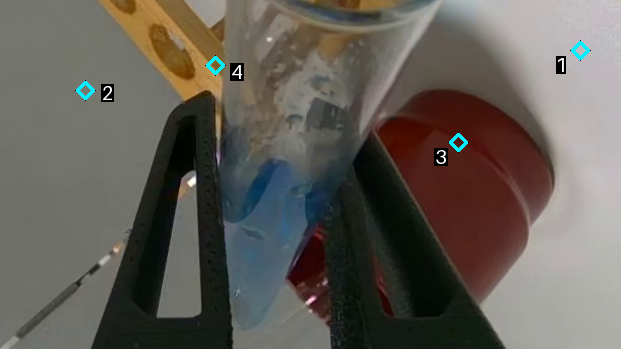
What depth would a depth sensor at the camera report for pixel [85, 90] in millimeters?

Roughly 405 mm.

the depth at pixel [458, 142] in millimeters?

About 252 mm.

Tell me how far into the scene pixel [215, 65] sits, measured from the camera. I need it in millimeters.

Its depth is about 205 mm.

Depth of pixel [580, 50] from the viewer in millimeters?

222 mm or so.

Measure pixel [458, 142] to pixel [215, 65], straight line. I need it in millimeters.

Best guess: 99 mm.

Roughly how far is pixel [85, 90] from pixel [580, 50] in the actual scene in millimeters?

Straight line: 295 mm.

